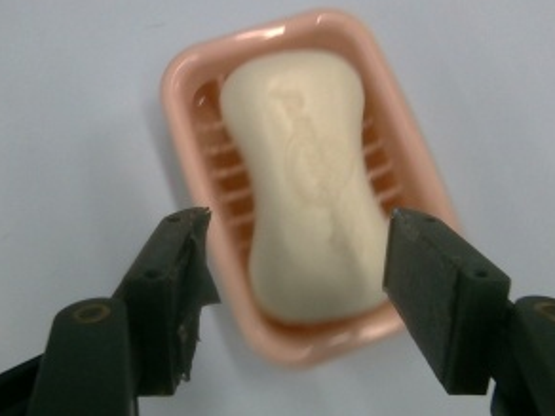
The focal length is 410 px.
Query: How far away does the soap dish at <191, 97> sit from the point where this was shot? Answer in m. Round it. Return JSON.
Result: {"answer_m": 0.16}
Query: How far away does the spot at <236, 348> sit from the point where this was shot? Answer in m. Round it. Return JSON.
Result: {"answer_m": 0.16}
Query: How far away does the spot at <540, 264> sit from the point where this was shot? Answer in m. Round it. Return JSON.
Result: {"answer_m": 0.18}
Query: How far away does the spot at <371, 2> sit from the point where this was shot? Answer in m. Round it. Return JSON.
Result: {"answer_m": 0.19}
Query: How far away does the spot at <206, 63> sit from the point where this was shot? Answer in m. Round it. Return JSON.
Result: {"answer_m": 0.16}
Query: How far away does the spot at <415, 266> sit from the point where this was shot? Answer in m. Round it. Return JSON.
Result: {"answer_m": 0.09}
